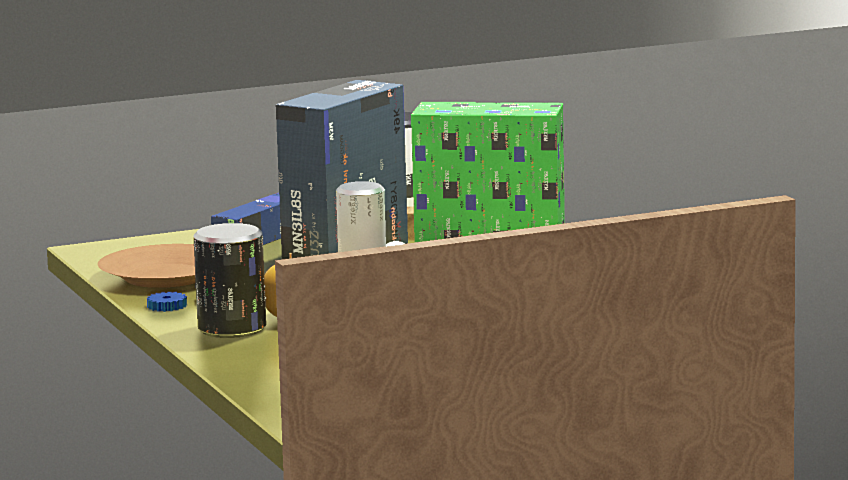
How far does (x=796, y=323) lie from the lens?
5630 millimetres

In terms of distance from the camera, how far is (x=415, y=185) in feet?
10.23

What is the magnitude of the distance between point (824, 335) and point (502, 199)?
8.348 ft

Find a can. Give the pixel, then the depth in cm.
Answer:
(229, 280), 302.2 cm

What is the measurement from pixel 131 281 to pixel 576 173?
12.403 ft

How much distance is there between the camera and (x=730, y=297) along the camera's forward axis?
2788 mm

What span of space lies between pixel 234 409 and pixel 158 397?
2.47m

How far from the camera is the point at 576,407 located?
274.8cm

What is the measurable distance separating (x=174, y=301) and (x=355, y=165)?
0.28 meters

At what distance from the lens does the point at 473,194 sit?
311.0 centimetres

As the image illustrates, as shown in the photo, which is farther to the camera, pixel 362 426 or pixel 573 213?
pixel 573 213

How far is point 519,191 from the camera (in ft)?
10.17

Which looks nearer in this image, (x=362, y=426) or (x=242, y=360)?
(x=362, y=426)

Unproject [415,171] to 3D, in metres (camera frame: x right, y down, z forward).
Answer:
(-0.009, -0.075, 3.114)

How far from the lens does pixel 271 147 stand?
24.095 feet

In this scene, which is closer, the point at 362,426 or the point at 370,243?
the point at 362,426

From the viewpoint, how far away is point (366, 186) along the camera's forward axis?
10.257ft

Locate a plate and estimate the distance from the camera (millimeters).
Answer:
[153,265], 3333 millimeters

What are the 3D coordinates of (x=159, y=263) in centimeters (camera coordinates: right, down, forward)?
(-31.0, 2.8, 333.8)
